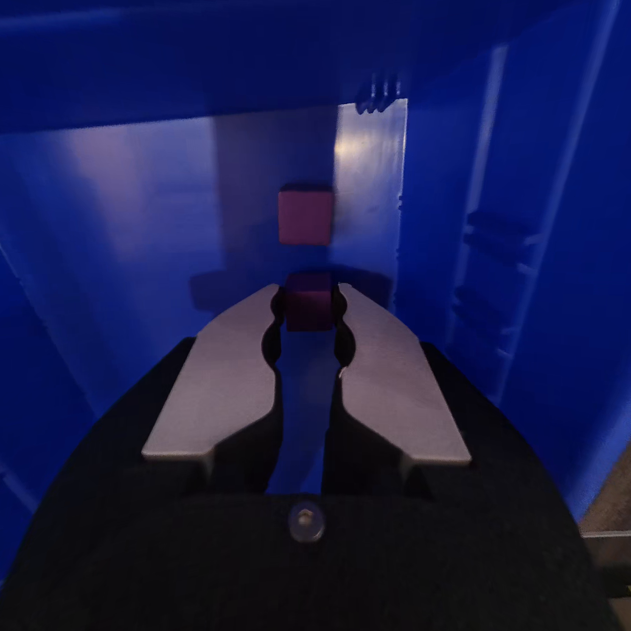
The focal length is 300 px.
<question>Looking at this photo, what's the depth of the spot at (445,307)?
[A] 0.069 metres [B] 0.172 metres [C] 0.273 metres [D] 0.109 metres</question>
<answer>D</answer>
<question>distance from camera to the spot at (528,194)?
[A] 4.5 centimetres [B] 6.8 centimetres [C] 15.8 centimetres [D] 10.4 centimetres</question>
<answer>B</answer>
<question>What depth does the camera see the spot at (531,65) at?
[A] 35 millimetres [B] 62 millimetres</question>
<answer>B</answer>
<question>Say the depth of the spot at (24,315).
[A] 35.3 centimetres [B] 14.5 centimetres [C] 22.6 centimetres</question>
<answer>B</answer>
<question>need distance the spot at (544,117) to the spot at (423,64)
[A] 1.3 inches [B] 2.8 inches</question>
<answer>A</answer>
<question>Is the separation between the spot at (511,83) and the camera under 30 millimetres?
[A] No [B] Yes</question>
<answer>A</answer>
